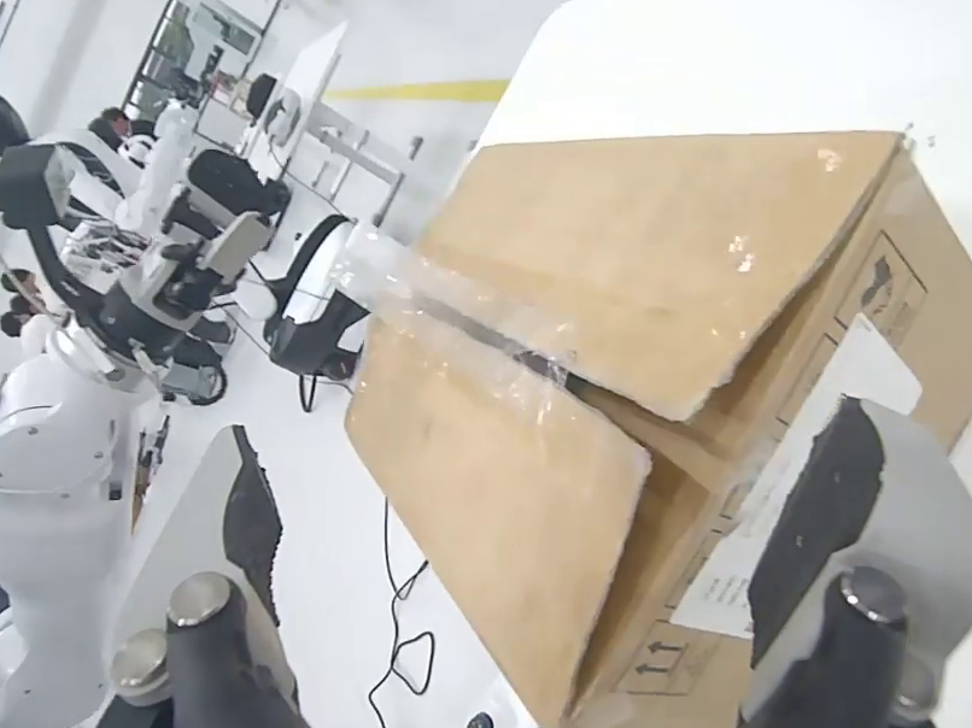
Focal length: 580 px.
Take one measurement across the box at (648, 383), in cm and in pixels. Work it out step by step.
Physical span ≈ 24.3 cm
Opposite edges: (466, 617), (844, 132)
Span in pixels = √((844 − 466)² + (617 − 132)²) = 615 px
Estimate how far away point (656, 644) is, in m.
0.208
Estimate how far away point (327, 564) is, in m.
2.142
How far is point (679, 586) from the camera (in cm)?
20.0
